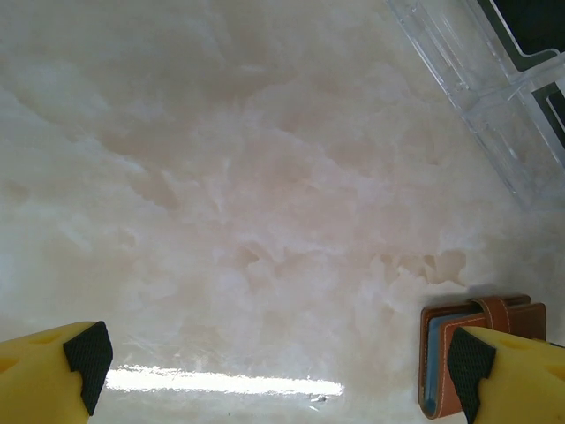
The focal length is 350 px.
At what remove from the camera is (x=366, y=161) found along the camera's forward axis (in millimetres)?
225

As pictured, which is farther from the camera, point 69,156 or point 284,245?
point 284,245

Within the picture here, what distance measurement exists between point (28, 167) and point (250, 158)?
0.363 feet

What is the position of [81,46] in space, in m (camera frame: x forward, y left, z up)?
(0.170, 0.096, 0.083)

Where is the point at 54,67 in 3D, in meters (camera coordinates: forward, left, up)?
(0.167, 0.108, 0.072)

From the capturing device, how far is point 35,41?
16.4cm

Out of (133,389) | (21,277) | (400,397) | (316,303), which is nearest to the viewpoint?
(21,277)

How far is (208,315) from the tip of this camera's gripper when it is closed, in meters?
0.115

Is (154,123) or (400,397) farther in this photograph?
(400,397)

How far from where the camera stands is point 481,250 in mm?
262

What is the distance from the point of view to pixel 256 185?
0.203 metres

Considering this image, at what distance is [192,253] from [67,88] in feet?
0.340

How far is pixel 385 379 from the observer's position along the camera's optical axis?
0.242m

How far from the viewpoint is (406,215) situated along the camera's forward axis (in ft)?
0.781

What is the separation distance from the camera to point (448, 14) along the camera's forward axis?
0.233 m

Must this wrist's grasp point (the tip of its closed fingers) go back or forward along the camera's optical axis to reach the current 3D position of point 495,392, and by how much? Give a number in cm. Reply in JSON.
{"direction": "back", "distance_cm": 1.9}

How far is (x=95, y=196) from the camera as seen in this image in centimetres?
17.7

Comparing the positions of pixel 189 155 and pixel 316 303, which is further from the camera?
pixel 316 303

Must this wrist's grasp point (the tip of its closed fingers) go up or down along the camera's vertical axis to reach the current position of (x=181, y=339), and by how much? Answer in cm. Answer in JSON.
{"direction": "down", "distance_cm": 3.6}

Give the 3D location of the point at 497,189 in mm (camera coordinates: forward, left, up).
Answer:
(263, -169, 19)

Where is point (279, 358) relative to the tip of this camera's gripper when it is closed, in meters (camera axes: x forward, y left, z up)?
(0.121, -0.001, -0.055)

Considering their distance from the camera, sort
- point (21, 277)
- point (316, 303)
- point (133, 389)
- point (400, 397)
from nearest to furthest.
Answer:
point (21, 277), point (133, 389), point (316, 303), point (400, 397)

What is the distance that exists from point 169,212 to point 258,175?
0.054m

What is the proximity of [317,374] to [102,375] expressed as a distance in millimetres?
164

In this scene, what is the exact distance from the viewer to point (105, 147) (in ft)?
0.579

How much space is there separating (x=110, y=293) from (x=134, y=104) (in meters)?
0.100

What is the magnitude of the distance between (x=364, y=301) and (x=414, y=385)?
8.0 cm
